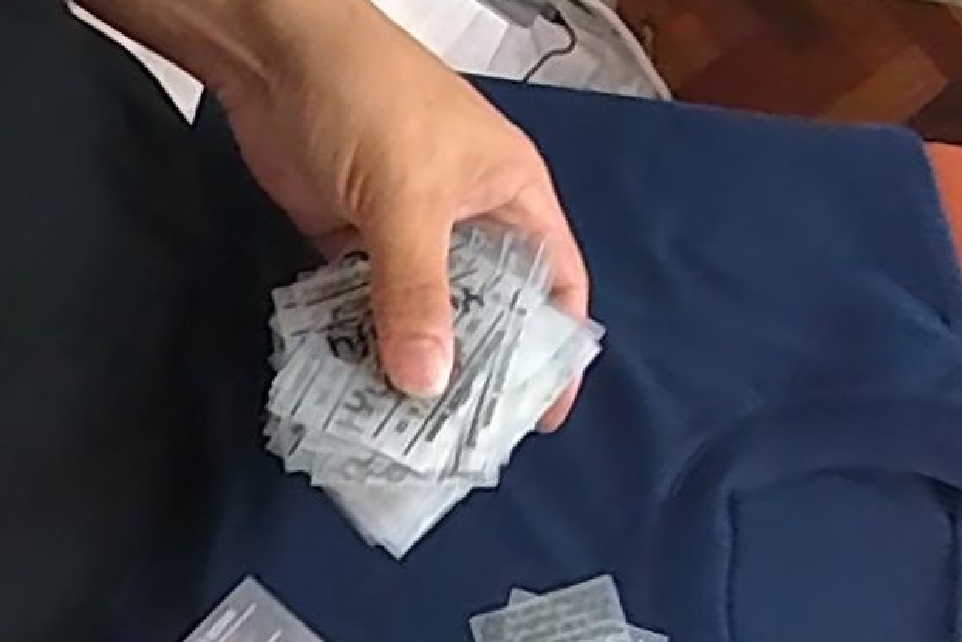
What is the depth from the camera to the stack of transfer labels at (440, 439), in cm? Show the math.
Edges: (283, 466), (540, 254)
Actual span parallel to the image plane ≈ 9.8 cm
Apparent span = √((540 − 283)² + (466 − 254)²) = 333 px
Focal length ≈ 1120 px
Distance = focal length × actual span ÷ apparent span = 1120 × 9.8 ÷ 333 = 33.0 cm
